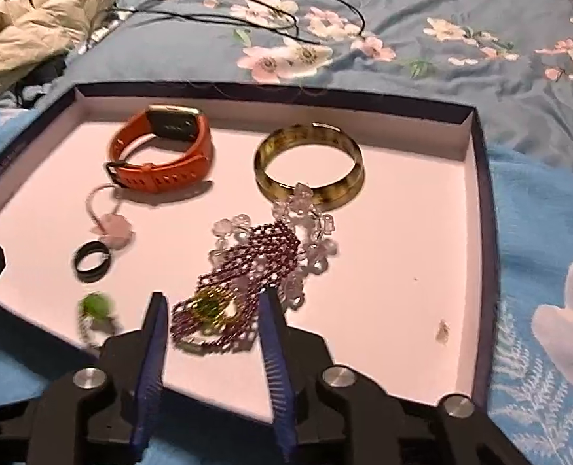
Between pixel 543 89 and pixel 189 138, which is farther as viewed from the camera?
pixel 543 89

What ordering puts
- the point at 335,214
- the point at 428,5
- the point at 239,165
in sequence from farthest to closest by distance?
the point at 428,5 > the point at 239,165 > the point at 335,214

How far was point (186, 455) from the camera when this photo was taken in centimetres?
13.4

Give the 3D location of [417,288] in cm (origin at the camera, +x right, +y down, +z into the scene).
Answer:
(6.0, 2.6, 17.6)

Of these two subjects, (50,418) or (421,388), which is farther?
(421,388)

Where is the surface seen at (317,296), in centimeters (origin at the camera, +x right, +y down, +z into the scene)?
(1.4, 2.8, 17.8)

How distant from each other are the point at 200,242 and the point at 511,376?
0.163 meters

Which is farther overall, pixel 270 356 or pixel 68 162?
pixel 68 162

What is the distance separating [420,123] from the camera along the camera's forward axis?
225 millimetres

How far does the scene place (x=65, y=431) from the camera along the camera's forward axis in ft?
0.187

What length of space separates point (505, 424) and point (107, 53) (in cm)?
61.1

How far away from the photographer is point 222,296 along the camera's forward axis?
0.174 metres

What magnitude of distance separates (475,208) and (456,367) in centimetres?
8.1

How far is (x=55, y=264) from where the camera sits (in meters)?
0.197

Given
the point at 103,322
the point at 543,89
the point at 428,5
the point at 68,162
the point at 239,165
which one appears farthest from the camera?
the point at 428,5

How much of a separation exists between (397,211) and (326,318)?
0.235 feet

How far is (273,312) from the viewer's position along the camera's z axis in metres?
0.111

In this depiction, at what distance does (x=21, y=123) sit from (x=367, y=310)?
0.333 metres

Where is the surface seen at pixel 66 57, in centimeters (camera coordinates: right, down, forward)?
(-45.1, -37.0, 69.3)

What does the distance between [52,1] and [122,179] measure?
80.5 centimetres

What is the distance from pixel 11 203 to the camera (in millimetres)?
235

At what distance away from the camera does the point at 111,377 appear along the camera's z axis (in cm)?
7.5

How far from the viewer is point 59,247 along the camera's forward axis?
8.09 inches
